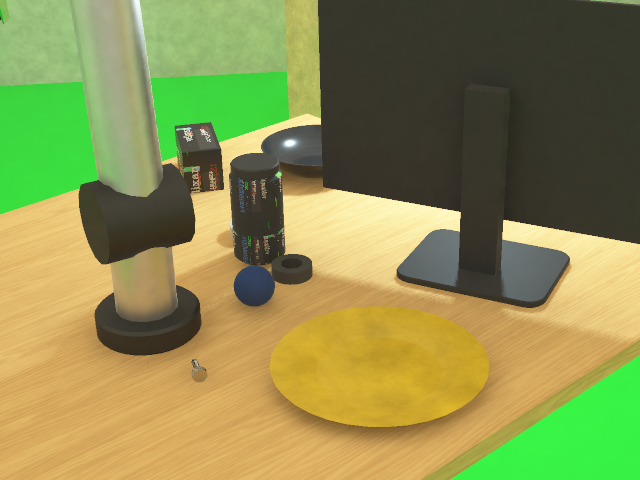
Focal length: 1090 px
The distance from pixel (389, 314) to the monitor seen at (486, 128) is 1 foot.
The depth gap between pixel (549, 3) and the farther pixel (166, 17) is 11 feet.
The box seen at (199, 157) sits 6 feet from the camera.
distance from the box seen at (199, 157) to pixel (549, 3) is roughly 2 feet
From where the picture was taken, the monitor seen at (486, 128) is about 5 feet away.
